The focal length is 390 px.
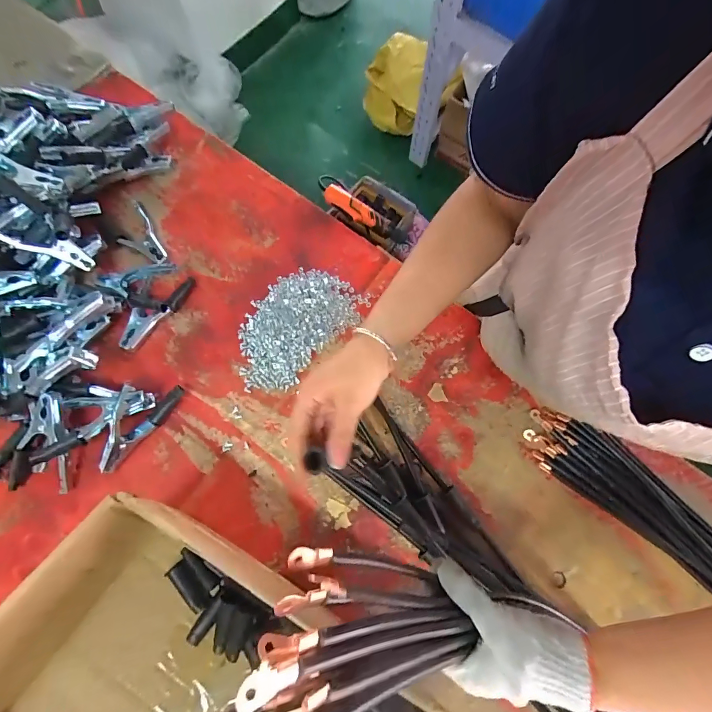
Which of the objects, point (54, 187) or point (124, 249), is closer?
point (54, 187)

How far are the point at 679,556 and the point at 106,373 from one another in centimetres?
80.8

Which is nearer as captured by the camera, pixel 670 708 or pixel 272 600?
pixel 670 708

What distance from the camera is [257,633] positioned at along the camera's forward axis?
44.5cm

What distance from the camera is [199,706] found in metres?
0.438

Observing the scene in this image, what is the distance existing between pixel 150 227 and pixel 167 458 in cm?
38.4

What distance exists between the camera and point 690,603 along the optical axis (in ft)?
1.653

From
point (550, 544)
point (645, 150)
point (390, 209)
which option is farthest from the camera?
point (390, 209)

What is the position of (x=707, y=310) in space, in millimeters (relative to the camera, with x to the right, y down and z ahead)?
(179, -23, 197)

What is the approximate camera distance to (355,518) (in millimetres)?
536

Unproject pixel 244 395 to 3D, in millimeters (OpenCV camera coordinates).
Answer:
(-167, 60, 580)

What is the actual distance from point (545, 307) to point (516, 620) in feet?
0.822

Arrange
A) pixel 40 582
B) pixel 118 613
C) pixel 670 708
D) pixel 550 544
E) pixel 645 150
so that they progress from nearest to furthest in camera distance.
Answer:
pixel 645 150 < pixel 670 708 < pixel 40 582 < pixel 118 613 < pixel 550 544

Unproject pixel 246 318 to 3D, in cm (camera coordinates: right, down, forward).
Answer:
(-17.5, -5.9, 61.6)

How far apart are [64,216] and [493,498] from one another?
738mm

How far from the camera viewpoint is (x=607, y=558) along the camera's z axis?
0.523 m

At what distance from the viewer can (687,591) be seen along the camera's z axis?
50.9cm

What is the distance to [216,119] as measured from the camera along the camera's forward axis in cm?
165.4

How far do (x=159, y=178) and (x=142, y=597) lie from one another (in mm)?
657

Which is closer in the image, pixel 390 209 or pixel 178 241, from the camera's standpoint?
pixel 178 241

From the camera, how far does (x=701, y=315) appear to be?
199 mm

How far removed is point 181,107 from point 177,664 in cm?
194.5

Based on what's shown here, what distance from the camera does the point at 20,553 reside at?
20.19 inches
